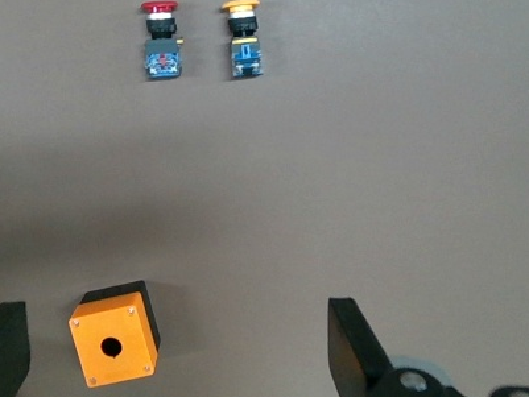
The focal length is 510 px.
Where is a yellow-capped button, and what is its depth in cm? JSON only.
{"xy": [242, 41], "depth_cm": 50.6}
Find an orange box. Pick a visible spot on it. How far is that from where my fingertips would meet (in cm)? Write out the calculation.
Where the fingertips would meet: at (177, 309), depth ≈ 16.4 cm
Orange box: at (114, 335), depth ≈ 51.6 cm
Forward = object depth − fingertip depth = 51.6 − 16.4 = 35.2 cm
Right of the fingertips ≈ -8.8 cm
Down from the fingertips ≈ 15.6 cm
Straight-line distance = √(forward² + right² + down²) = √(35.2² + (-8.8)² + 15.6²) = 39.5 cm
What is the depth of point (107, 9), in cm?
54.2
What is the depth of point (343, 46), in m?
0.54
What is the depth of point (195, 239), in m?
0.57
